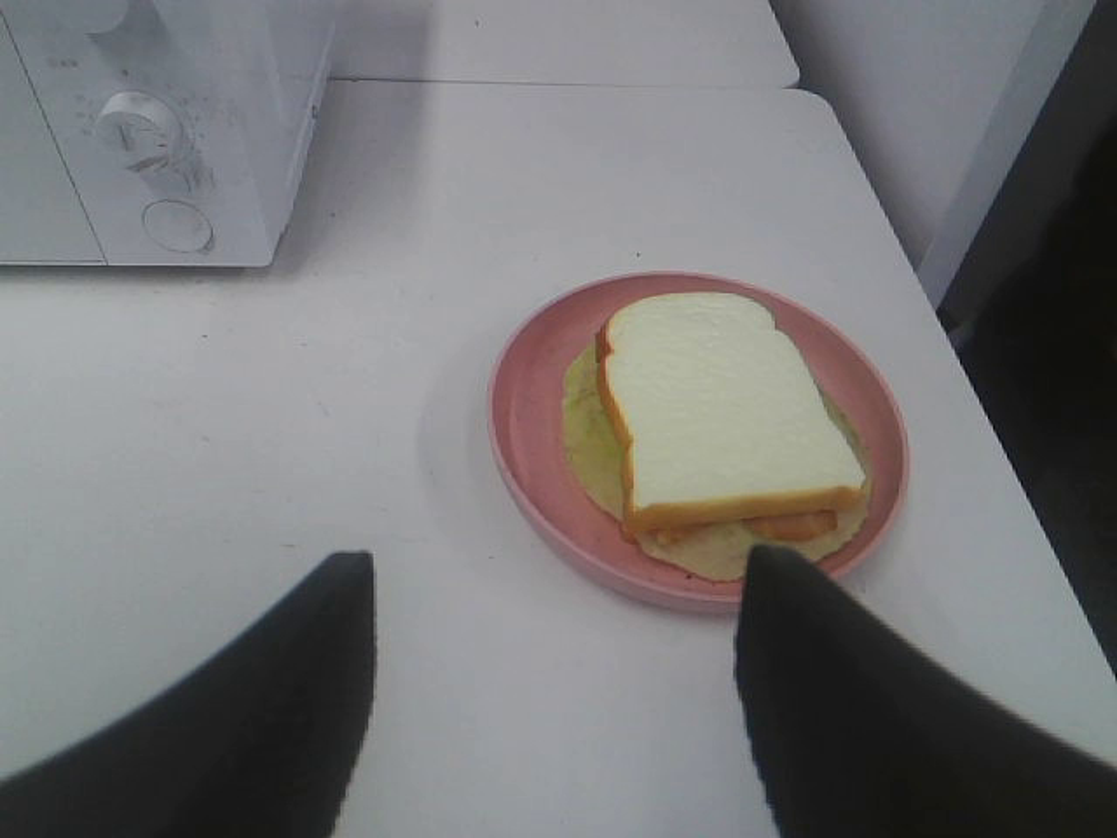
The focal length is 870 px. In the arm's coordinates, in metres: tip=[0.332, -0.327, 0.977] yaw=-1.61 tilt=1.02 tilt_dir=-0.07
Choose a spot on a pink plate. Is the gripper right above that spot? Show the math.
Pink plate: at (526, 388)
Where the gripper would land: below the picture
Gap right in the picture ~ 0.004 m
Gap up in the picture ~ 0.229 m
Picture right, in the arm's axes = (cos(yaw), sin(yaw)) = (cos(-1.61), sin(-1.61)) = (-0.039, -0.999)
Picture up, in the arm's axes = (-sin(yaw), cos(yaw)) = (0.999, -0.039)
Move = gap right * picture right + gap up * picture up = 0.004 * (-0.039, -0.999) + 0.229 * (0.999, -0.039) = (0.229, -0.013) m
New position = tip + move = (0.332, -0.327) + (0.229, -0.013) = (0.561, -0.340) m
Distance to move = sqrt(0.229**2 + (-0.013)**2) = 0.229 m
Lined up (within 0.02 m)? 0.229 >= 0.02, so no
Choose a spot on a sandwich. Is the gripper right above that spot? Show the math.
Sandwich: at (707, 440)
Where the gripper would land: below the picture
Gap right in the picture ~ 0.085 m
Gap up in the picture ~ 0.170 m
Picture right, in the arm's axes = (cos(yaw), sin(yaw)) = (cos(-1.61), sin(-1.61)) = (-0.039, -0.999)
Picture up, in the arm's axes = (-sin(yaw), cos(yaw)) = (0.999, -0.039)
Move = gap right * picture right + gap up * picture up = 0.085 * (-0.039, -0.999) + 0.170 * (0.999, -0.039) = (0.167, -0.092) m
New position = tip + move = (0.332, -0.327) + (0.167, -0.092) = (0.499, -0.419) m
Distance to move = sqrt(0.167**2 + (-0.092)**2) = 0.191 m
Lined up (within 0.02 m)? 0.191 >= 0.02, so no
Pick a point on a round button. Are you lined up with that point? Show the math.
Round button: at (177, 226)
Where the gripper would land: below the picture
Gap right in the picture ~ -0.191 m
Gap up in the picture ~ 0.321 m
Picture right, in the arm's axes = (cos(yaw), sin(yaw)) = (cos(-1.61), sin(-1.61)) = (-0.039, -0.999)
Picture up, in the arm's axes = (-sin(yaw), cos(yaw)) = (0.999, -0.039)
Move = gap right * picture right + gap up * picture up = -0.191 * (-0.039, -0.999) + 0.321 * (0.999, -0.039) = (0.328, 0.178) m
New position = tip + move = (0.332, -0.327) + (0.328, 0.178) = (0.660, -0.149) m
Distance to move = sqrt(0.328**2 + 0.178**2) = 0.373 m
Lined up (within 0.02 m)? 0.373 >= 0.02, so no
